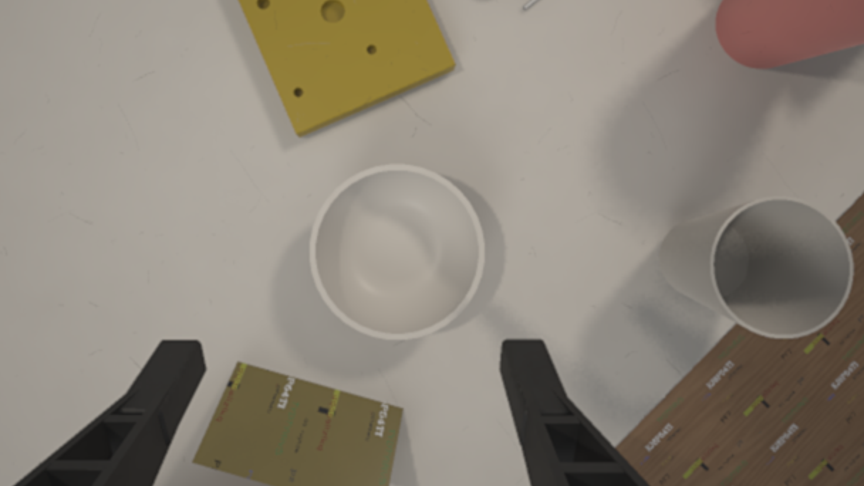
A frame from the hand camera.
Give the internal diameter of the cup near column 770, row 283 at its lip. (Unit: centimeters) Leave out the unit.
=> 5.9
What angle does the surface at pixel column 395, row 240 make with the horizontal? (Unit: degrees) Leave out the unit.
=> 0
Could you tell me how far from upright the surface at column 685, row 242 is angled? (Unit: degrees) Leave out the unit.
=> 9
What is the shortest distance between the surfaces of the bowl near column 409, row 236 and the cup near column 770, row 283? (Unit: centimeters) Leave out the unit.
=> 9.6
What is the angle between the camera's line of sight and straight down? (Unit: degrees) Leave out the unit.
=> 5
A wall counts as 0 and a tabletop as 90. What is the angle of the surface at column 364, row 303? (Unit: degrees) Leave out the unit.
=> 38
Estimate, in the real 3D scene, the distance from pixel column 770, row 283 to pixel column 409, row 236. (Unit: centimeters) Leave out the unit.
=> 18.3
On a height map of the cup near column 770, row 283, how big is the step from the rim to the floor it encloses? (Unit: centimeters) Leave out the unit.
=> 4.9
